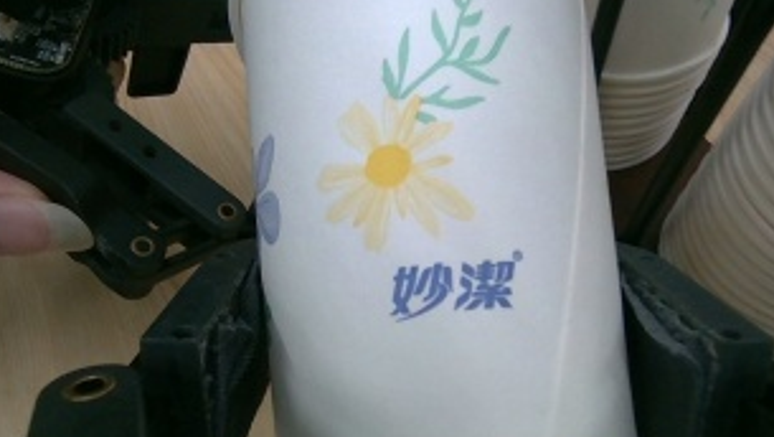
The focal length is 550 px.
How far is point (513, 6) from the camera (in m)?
0.076
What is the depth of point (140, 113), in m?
0.283
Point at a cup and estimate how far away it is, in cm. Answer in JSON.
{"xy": [435, 217], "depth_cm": 7.2}
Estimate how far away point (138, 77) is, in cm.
18.4
